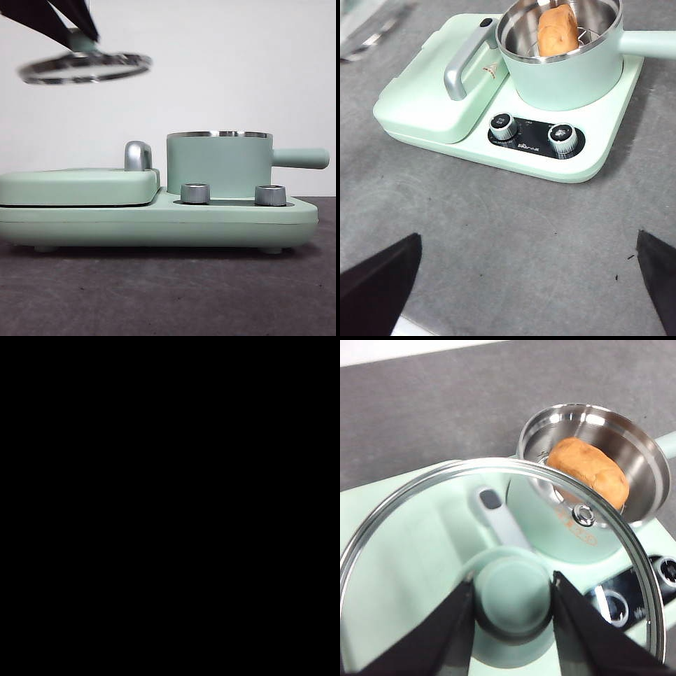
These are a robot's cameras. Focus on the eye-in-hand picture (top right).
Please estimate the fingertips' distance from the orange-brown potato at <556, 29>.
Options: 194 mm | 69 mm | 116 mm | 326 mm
326 mm
